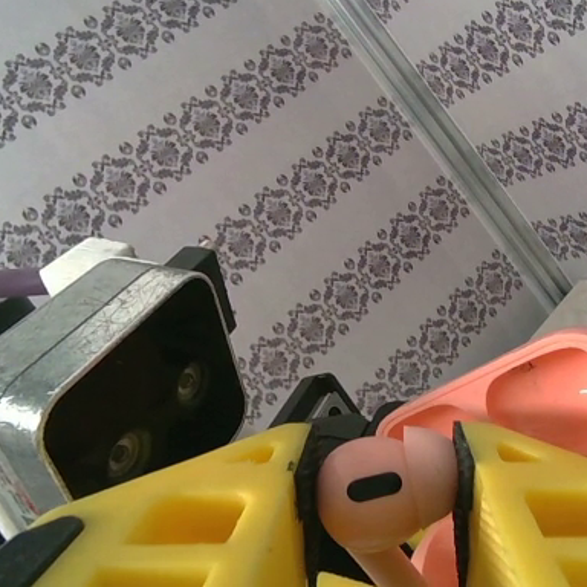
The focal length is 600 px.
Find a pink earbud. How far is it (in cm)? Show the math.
Pixel: (382, 488)
Opposite edges: (318, 507), (451, 507)
Apparent span = 451 − 318 = 133 px
Physical span ≈ 1.9 cm
Distance from the camera = focal length × physical span / apparent span = 600 × 1.9 / 133 = 8.6 cm
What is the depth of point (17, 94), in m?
0.631
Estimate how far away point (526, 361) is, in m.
0.100
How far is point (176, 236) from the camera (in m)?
0.684
